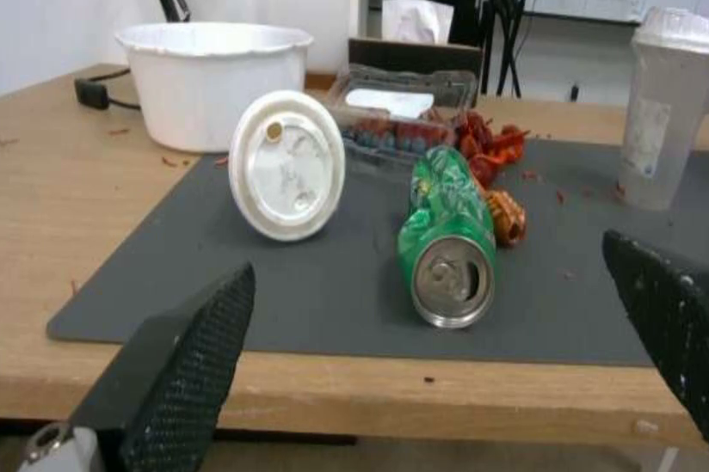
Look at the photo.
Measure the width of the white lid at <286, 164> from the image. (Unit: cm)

9.1

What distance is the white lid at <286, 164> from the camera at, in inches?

12.8

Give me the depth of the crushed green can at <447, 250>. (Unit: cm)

26.2

